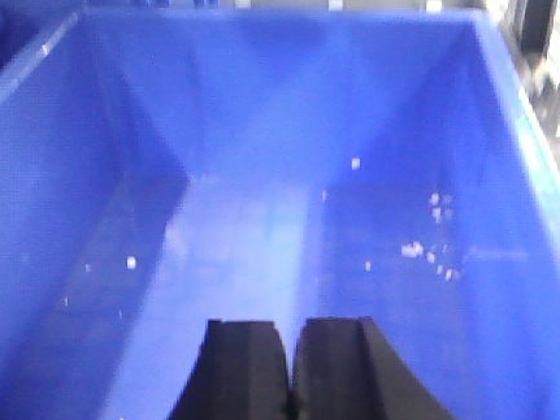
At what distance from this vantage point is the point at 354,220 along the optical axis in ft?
1.84

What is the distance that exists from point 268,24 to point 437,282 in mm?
247

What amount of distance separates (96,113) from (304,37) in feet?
0.63

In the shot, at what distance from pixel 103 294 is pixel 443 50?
33.2 cm

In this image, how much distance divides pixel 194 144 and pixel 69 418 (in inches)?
10.55

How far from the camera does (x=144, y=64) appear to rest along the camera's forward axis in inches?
21.74

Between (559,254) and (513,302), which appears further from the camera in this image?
(513,302)

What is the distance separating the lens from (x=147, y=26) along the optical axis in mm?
533

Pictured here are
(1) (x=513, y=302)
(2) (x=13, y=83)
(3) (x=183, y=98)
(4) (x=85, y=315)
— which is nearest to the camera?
(1) (x=513, y=302)

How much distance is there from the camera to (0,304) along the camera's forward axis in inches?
16.42

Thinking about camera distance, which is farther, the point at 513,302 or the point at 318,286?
the point at 318,286

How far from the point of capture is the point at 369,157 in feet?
1.92

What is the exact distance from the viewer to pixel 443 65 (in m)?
0.53

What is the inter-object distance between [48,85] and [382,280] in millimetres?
291

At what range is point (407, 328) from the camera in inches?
18.39

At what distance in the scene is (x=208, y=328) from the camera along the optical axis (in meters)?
0.11

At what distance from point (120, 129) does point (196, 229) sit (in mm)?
122

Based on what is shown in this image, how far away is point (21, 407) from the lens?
423mm

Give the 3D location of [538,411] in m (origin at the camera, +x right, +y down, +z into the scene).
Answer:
(0.119, 0.093, 0.302)

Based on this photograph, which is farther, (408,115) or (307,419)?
(408,115)

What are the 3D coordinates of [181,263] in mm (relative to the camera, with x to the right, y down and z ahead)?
(-80, 43, 524)

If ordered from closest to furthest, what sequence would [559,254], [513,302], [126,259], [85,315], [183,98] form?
[559,254], [513,302], [85,315], [126,259], [183,98]

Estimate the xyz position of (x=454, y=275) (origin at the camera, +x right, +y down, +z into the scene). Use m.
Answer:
(0.137, 0.051, 0.507)
